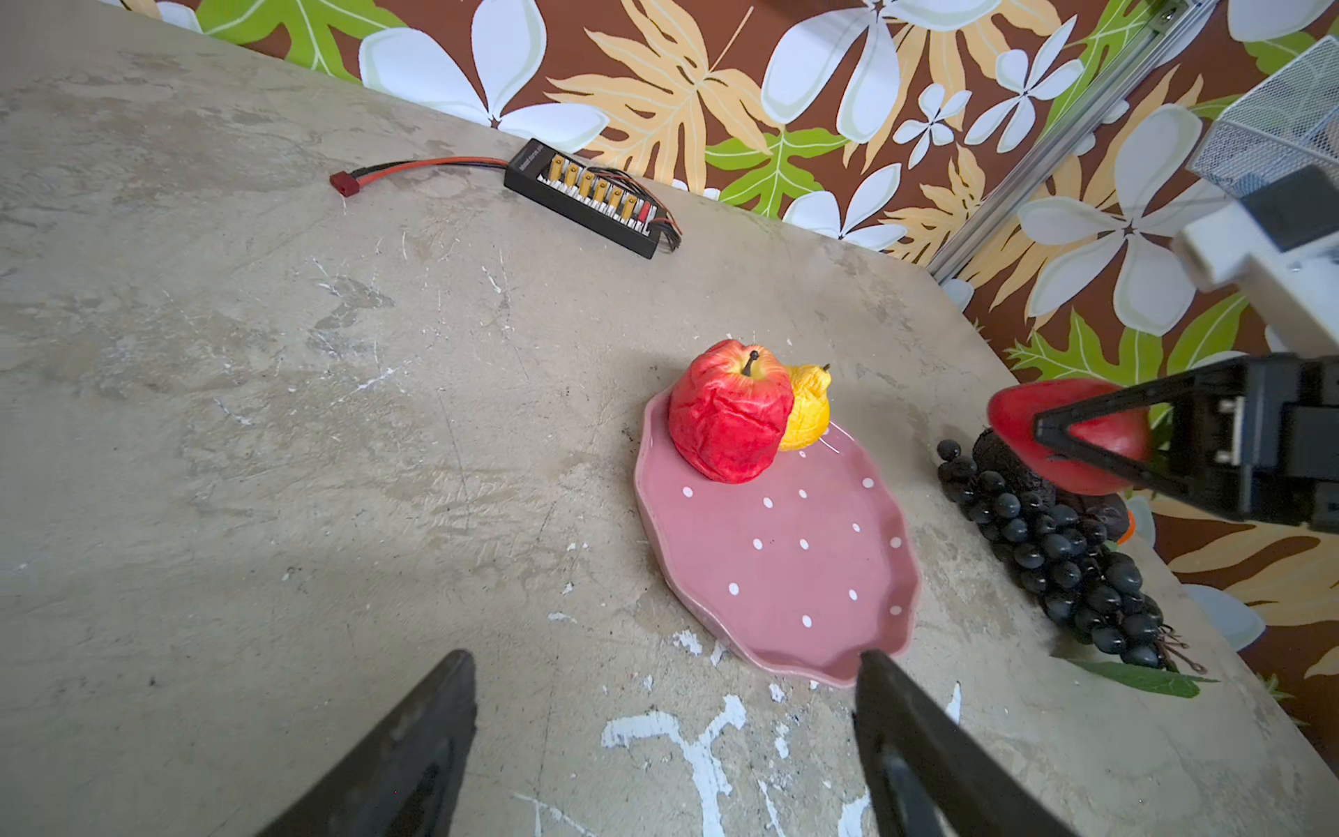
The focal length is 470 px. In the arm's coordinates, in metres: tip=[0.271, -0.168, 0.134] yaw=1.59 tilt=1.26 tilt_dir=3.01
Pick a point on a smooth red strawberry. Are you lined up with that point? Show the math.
Smooth red strawberry: at (1027, 415)
Going straight down, the gripper lands at: (530, 779)
Gap right in the picture: about 0.217 m
Gap up in the picture: about 0.148 m
Picture right, in the arm's axes = (cos(yaw), sin(yaw)) = (cos(1.59), sin(1.59)) = (-0.019, 1.000)
Picture up, in the arm's axes = (-sin(yaw), cos(yaw)) = (-1.000, -0.019)
Move = gap right * picture right + gap up * picture up = 0.217 * (-0.019, 1.000) + 0.148 * (-1.000, -0.019) = (-0.152, 0.214) m
New position = tip + move = (0.271, -0.168) + (-0.152, 0.214) = (0.119, 0.046) m
Length of the move = sqrt((-0.152)^2 + 0.214^2) = 0.262 m
Lined up (within 0.02 m)? 0.262 >= 0.02, so no
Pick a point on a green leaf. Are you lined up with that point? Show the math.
Green leaf: at (1146, 679)
Going straight down, the gripper lands at: (530, 779)
Gap right in the picture: about 0.395 m
Gap up in the picture: about 0.066 m
Picture right, in the arm's axes = (cos(yaw), sin(yaw)) = (cos(1.59), sin(1.59)) = (-0.019, 1.000)
Picture up, in the arm's axes = (-sin(yaw), cos(yaw)) = (-1.000, -0.019)
Move = gap right * picture right + gap up * picture up = 0.395 * (-0.019, 1.000) + 0.066 * (-1.000, -0.019) = (-0.074, 0.394) m
New position = tip + move = (0.271, -0.168) + (-0.074, 0.394) = (0.197, 0.226) m
Length of the move = sqrt((-0.074)^2 + 0.394^2) = 0.401 m
Lined up (within 0.02 m)? 0.401 >= 0.02, so no
